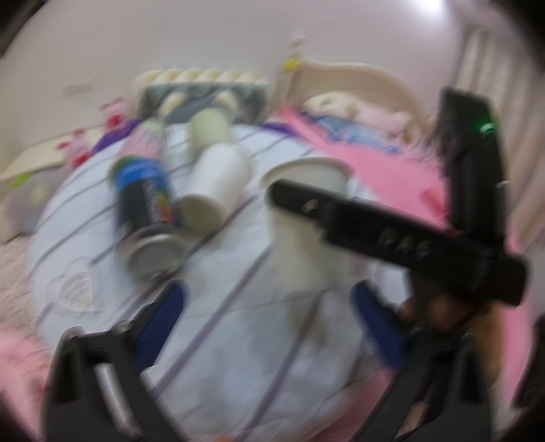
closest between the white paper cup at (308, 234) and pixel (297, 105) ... white paper cup at (308, 234)
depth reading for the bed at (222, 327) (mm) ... 147
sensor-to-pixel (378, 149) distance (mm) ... 1110
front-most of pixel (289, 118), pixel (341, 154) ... pixel (341, 154)
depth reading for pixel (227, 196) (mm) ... 200
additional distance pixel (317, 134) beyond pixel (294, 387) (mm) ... 853
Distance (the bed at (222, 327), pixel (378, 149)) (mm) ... 1318
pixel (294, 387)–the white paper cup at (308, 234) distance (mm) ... 115
